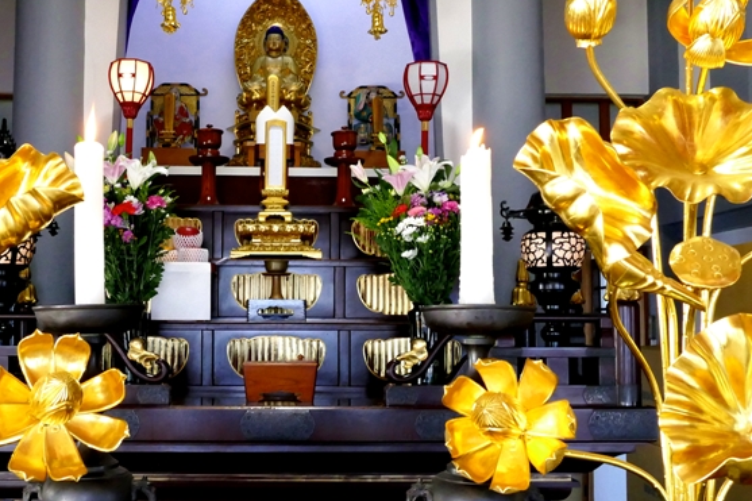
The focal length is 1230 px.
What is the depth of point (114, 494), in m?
1.629
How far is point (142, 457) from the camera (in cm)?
235.4
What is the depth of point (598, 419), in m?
2.333
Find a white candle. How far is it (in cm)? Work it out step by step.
Location: (89, 218)
Endpoints: (88, 304), (92, 108)
Apparent span = sqrt((92 - 88)**2 + (304 - 108)**2) = 196 px
Real span ~ 29.0 cm
Distance from the camera = focal length * real span / apparent span = 1230 * 29.0 / 196 = 182.0 cm
